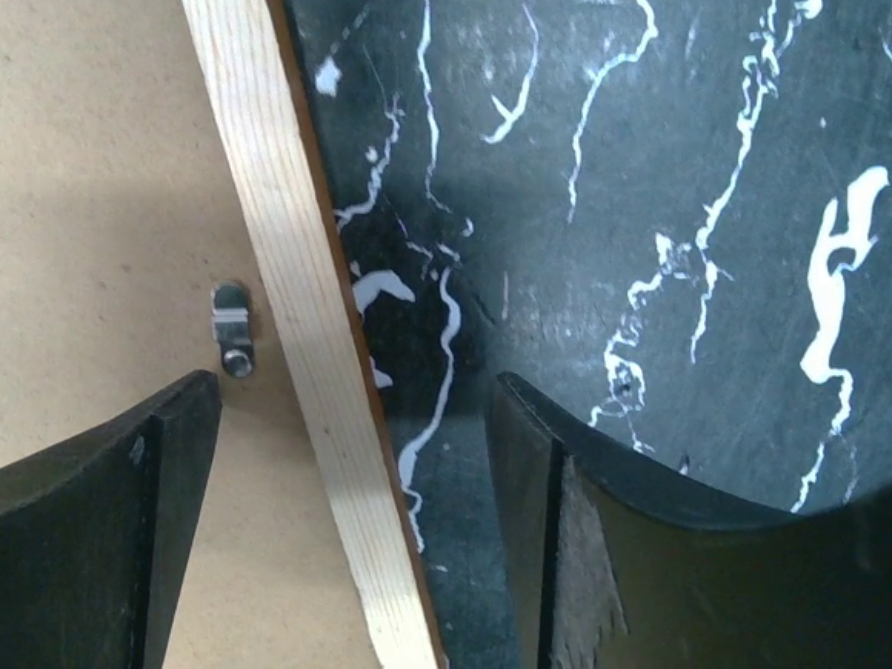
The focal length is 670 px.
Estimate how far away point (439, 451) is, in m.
0.17
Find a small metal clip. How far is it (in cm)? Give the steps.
Location: (229, 299)
Edge pixels: (227, 281), (236, 378)
Size in the image = √((236 − 227)² + (378 − 281)²) = 97 px
True size ≈ 2.3 cm
Depth = focal length × true size / size in the image = 670 × 2.3 / 97 = 15.9 cm
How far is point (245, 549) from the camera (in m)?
0.17
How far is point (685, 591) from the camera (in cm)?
5.5
